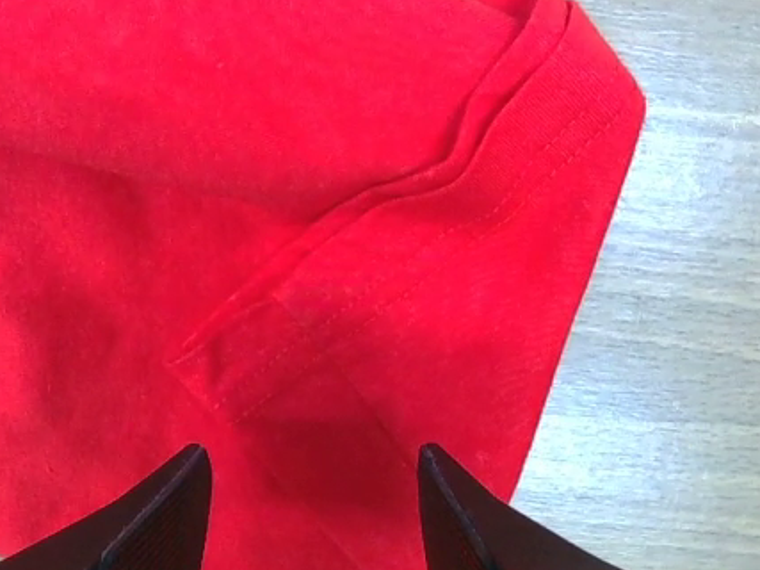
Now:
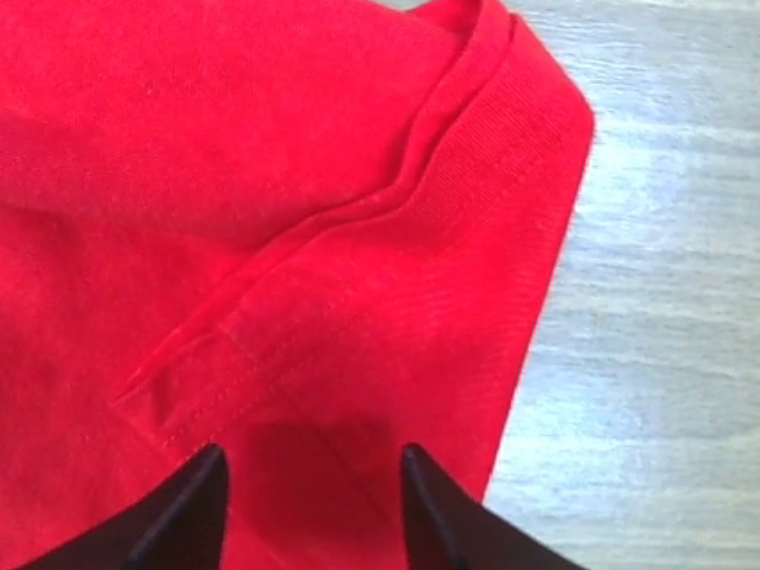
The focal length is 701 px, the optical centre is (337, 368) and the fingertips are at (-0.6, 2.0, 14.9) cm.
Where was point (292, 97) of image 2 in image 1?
[355, 73]
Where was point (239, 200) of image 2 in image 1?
[299, 171]
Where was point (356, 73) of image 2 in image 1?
[416, 53]
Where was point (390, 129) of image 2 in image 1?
[446, 107]
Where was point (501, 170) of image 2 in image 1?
[551, 150]
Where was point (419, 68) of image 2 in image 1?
[477, 49]
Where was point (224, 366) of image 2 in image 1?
[276, 333]
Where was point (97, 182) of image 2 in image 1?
[167, 149]
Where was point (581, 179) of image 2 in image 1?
[629, 163]
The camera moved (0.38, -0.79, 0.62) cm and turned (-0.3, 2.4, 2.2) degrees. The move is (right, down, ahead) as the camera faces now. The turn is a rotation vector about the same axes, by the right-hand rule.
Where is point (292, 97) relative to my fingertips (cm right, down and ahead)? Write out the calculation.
Match in image 1: (355, 73)
Lens distortion: small
With the camera's turn undone = (355, 73) rotated by (0.3, -2.4, -2.2) degrees = (314, 69)
Shift in y = 69 - 97 = -28 px
Pixels from centre = 69 - 368 = -299 px
Depth = (focal length * move down - pixels from centre * move ahead) / shift = (701 * (-0.79) - (-299) * 0.62) / (-28) = (-553.79 - (-185.38)) / (-28) = -368.41 / (-28) = 13.2 cm
Right of the camera = (x - centre x) * depth / focal length = (292 - 337) * 13.2 / 701 = -0.8 cm
Down from the camera = (y - centre y) * depth / focal length = (97 - 368) * 13.2 / 701 = -5.1 cm
Offset = (right, down, depth) - fingertips = (-0.8, -5.1, 13.2) - (-0.6, 2.0, 14.9) = (-0.2, -7.1, -1.7) cm
Between the fingers? no
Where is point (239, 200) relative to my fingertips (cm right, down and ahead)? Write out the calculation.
Match in image 1: (299, 171)
Lens distortion: small
With the camera's turn undone = (299, 171) rotated by (0.3, -2.4, -2.2) degrees = (262, 169)
Shift in y = 169 - 200 = -31 px
Pixels from centre = 169 - 368 = -199 px
Depth = (focal length * move down - pixels from centre * move ahead) / shift = (701 * (-0.79) - (-199) * 0.62) / (-31) = (-553.79 - (-123.38)) / (-31) = -430.41 / (-31) = 13.9 cm
Right of the camera = (x - centre x) * depth / focal length = (239 - 337) * 13.9 / 701 = -1.9 cm
Down from the camera = (y - centre y) * depth / focal length = (200 - 368) * 13.9 / 701 = -3.3 cm
Offset = (right, down, depth) - fingertips = (-1.9, -3.3, 13.9) - (-0.6, 2.0, 14.9) = (-1.3, -5.3, -1.0) cm
Between the fingers? no
